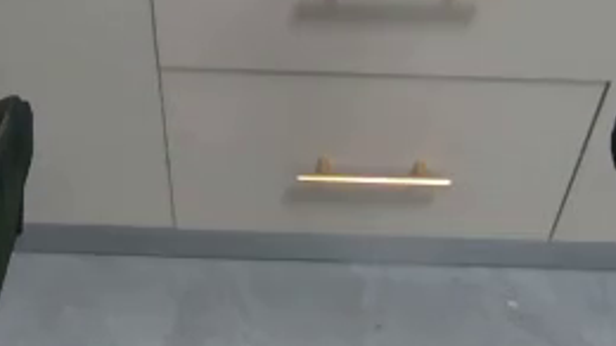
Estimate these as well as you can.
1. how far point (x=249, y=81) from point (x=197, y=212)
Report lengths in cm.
20.3 cm
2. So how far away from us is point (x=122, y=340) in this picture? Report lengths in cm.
83.9 cm
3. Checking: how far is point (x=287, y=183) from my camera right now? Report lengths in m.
0.862 m
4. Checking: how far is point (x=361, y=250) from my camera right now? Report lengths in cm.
94.9 cm
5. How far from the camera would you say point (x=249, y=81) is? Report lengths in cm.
75.5 cm
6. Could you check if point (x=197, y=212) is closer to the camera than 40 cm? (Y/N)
N
